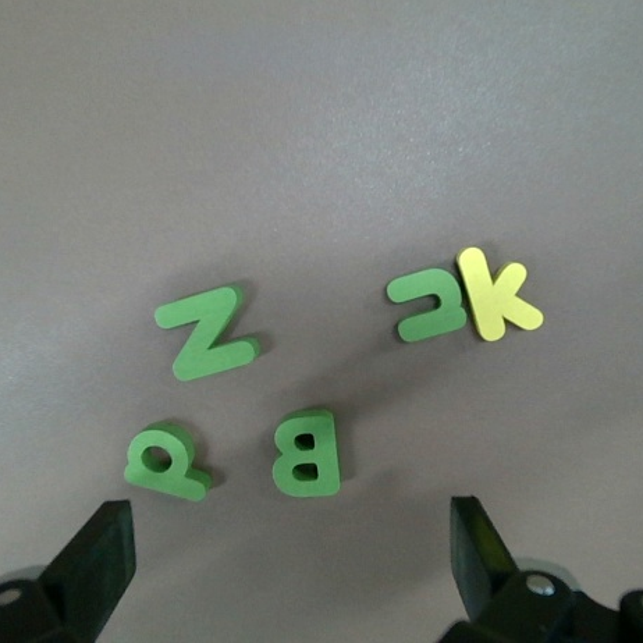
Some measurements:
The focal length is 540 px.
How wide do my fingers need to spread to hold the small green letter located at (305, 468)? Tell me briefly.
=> Best guess: 2.1cm.
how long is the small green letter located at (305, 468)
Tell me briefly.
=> Somewhere around 3.3cm.
